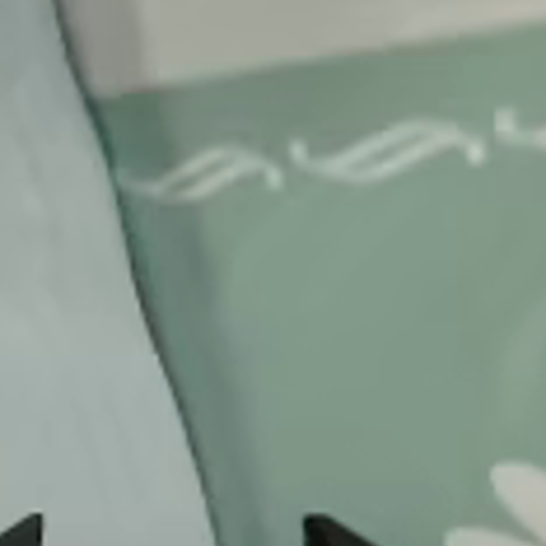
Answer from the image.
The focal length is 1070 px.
Looking at this photo, is the spot at (95, 473) farther from the camera than the spot at (534, 347)? Return a boolean. true
Please report the distance between the lens and the spot at (25, 100). Report lengths in centimetres. Use a full sentence. From where the picture was taken, the spot at (25, 100) is about 21.4 cm away.
I'd like the distance from the camera to the spot at (263, 156). Report lengths in centimetres. Use a full sentence. The z-distance from the camera to the spot at (263, 156) is 20.8 cm.
How far does the camera sit from the spot at (497, 249) in centimetres? Use a full sentence. The spot at (497, 249) sits 20.4 cm from the camera.
For this image, determine the depth of the spot at (329, 520). Report lengths in centimetres. Use a full sentence. Seen from the camera, the spot at (329, 520) lies at a depth of 19.2 cm.
What's the distance to the spot at (95, 198) from the camera position in centimetres? Use a full sentence. The range from the camera to the spot at (95, 198) is 22.1 cm.
If you stretched a string from the spot at (95, 198) straight to the spot at (25, 100), how long would it be in centimetres? Use a full sentence. The distance of the spot at (95, 198) from the spot at (25, 100) is about 2.4 cm.
